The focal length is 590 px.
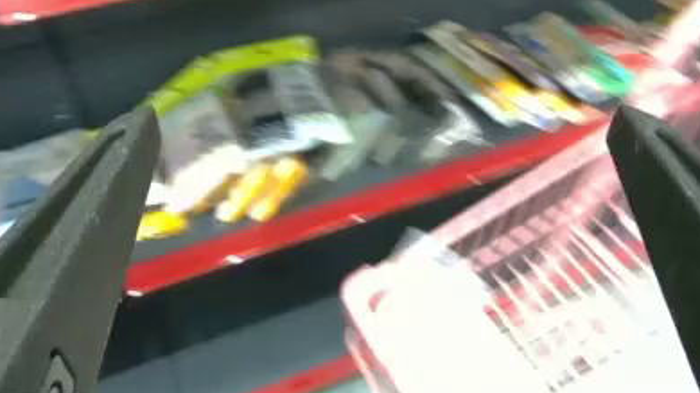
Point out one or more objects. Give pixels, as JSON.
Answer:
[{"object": "cart", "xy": [573, 309]}]

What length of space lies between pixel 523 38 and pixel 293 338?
71.9 cm

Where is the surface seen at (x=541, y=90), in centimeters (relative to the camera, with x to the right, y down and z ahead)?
(32.1, -17.9, 99.0)

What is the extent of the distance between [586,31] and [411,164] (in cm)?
48.6

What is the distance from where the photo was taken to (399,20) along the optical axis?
1059 millimetres

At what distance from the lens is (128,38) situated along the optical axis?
0.902 meters

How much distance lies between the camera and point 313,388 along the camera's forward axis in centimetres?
118.4

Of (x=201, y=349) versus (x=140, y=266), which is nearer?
(x=140, y=266)

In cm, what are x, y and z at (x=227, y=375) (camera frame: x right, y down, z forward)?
(-23.0, 33.2, 112.1)

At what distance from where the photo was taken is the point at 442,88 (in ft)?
3.183

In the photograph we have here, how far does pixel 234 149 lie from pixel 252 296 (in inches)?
18.55

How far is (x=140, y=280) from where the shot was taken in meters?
0.809

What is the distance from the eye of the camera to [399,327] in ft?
1.733

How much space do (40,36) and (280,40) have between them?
373mm

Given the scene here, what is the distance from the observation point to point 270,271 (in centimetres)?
122.9

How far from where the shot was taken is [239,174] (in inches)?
32.11

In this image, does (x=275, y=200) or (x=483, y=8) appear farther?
(x=483, y=8)
